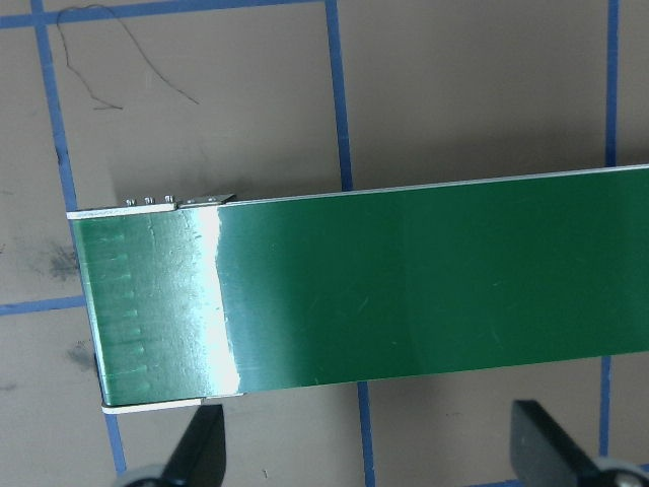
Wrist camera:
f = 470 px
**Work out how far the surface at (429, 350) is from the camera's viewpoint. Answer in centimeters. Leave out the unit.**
37.3

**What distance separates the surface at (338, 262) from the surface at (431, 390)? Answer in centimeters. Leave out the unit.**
18.5

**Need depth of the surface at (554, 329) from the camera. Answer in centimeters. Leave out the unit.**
37.7

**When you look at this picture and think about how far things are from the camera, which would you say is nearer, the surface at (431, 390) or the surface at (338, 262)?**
surface at (338, 262)

